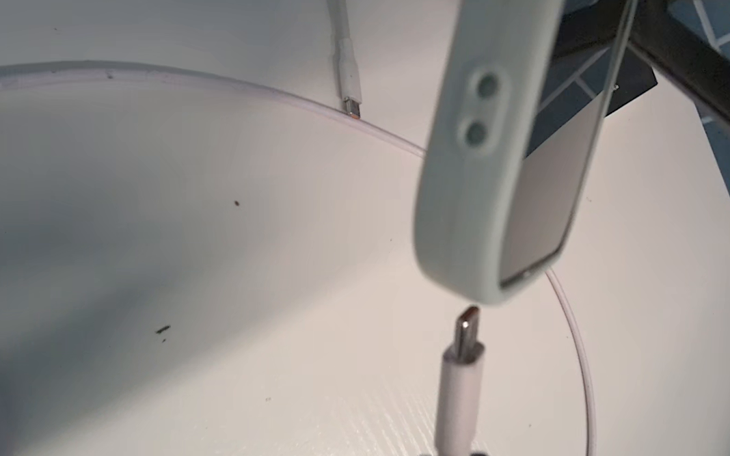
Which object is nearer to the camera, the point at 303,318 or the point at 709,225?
the point at 303,318

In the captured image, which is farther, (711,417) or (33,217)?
(711,417)

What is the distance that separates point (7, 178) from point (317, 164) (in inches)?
3.72

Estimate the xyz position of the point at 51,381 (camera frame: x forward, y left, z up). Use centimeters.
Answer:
(15.9, 8.9, -4.1)

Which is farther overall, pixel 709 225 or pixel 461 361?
pixel 709 225

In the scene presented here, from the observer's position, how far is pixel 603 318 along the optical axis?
272 millimetres

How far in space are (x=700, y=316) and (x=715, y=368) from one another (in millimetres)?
40

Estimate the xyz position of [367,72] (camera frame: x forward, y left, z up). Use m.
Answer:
(0.215, -0.002, 0.069)

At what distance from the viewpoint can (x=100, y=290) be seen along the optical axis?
0.545 ft

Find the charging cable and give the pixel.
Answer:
(95, 71)

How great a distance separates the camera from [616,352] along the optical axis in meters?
0.272

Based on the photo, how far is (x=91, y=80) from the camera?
0.172 meters

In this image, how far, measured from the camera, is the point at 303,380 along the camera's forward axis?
0.188m

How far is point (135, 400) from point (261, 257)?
5.5cm

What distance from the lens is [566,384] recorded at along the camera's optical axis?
0.818ft

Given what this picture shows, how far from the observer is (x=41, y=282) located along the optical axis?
0.528ft

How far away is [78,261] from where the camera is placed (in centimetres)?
16.5

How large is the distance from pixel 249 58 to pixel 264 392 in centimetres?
12.0
